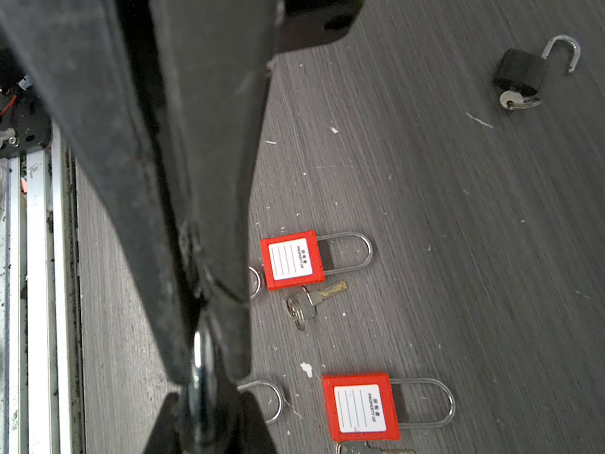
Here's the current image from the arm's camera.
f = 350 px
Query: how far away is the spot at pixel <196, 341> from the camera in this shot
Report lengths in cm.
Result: 6.5 cm.
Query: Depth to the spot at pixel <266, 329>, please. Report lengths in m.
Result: 0.295 m.
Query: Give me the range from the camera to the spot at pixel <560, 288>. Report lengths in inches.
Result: 12.5 in.
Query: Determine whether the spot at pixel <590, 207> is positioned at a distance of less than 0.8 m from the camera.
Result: Yes.
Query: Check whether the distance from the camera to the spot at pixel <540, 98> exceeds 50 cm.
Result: No.
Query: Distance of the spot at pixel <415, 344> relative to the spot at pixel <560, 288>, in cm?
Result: 10.9 cm.
